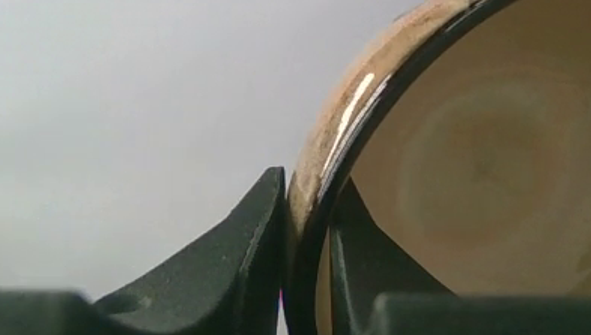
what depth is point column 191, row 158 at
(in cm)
Roughly 89.1 centimeters.
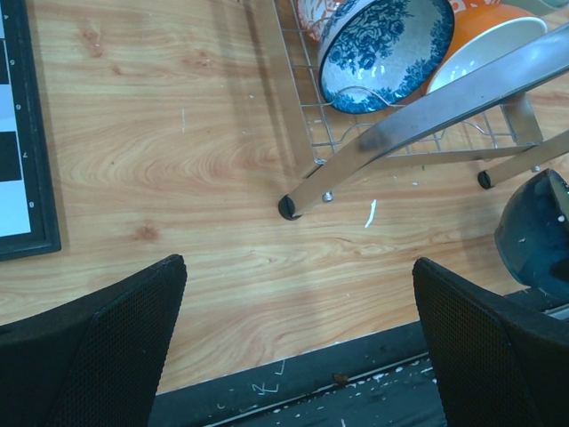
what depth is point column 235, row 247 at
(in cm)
Roughly 31.7 centimeters.
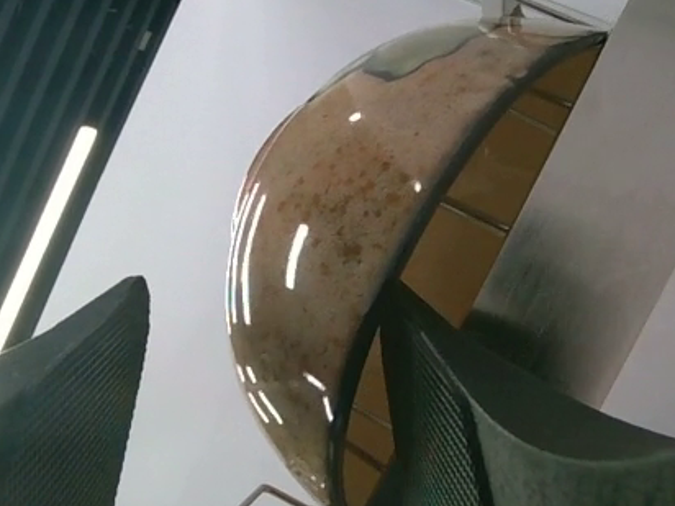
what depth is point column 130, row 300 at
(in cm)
Roughly 12.3 centimeters.
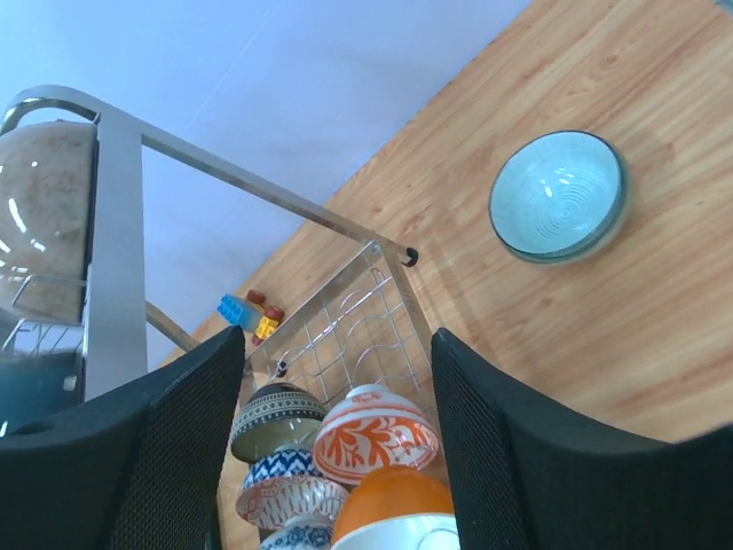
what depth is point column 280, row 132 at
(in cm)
Roughly 64.6 centimeters.
